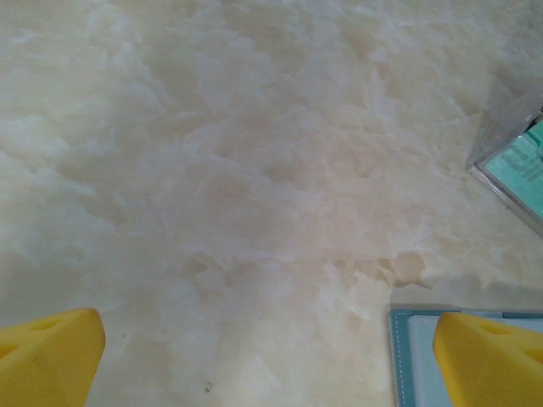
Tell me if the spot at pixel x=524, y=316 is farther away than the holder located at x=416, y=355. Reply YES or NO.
YES.
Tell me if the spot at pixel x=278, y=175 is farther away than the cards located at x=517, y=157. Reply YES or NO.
NO.
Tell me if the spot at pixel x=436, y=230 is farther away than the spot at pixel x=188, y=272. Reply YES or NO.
YES.
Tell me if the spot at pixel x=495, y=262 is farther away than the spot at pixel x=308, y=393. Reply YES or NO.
YES.
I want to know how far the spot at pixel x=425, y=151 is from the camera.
29.0 centimeters.
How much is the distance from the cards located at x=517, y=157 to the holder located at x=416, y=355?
19.1 centimeters.
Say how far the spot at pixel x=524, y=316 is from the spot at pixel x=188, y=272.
25.8 centimeters.
